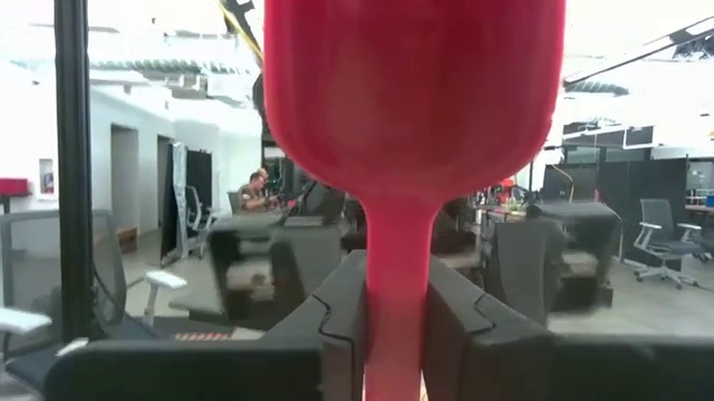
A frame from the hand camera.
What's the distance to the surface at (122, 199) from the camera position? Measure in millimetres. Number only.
5363

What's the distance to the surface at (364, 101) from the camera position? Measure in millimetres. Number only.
71

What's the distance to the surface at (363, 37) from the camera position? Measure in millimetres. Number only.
68

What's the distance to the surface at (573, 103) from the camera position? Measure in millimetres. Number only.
5101

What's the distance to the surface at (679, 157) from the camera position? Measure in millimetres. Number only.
4786

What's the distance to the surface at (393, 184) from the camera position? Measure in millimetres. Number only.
77

